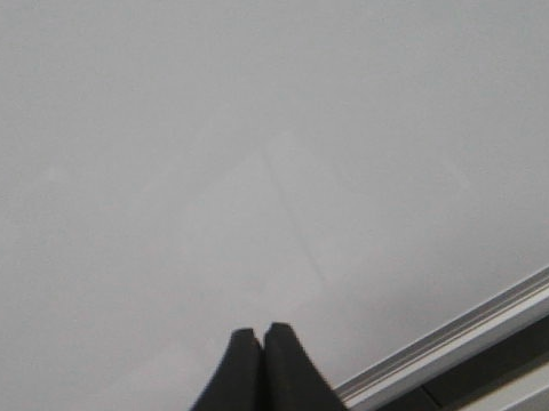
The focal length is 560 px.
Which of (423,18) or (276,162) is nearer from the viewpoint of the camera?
(423,18)

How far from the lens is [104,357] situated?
0.27m

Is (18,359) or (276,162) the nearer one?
(276,162)

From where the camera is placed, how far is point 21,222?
243 mm

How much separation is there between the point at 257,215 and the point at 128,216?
56 mm

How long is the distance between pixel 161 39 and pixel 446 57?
106 millimetres

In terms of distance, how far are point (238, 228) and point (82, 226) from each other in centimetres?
6.8

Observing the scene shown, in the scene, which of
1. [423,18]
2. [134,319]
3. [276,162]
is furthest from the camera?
[134,319]

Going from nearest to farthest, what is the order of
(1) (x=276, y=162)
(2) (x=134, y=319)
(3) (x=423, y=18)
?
(3) (x=423, y=18)
(1) (x=276, y=162)
(2) (x=134, y=319)

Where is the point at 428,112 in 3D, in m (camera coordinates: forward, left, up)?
(0.219, -0.059, 0.036)

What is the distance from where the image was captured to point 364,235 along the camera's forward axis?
0.24 m

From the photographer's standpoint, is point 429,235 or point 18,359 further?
point 18,359

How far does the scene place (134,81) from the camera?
21.8cm

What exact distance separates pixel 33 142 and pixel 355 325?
16.1 cm

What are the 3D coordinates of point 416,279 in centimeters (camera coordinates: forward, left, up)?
(24.7, -6.2, -3.2)

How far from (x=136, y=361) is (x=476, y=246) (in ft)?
0.54

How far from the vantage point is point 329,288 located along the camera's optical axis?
9.85 inches

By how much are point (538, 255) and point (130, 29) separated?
189 mm

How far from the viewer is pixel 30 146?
9.05 inches

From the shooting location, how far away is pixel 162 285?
0.25m

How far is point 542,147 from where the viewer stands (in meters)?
0.22

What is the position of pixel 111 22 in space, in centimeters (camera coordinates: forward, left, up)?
(21.1, 6.1, 6.8)

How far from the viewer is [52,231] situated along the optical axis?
0.24 metres
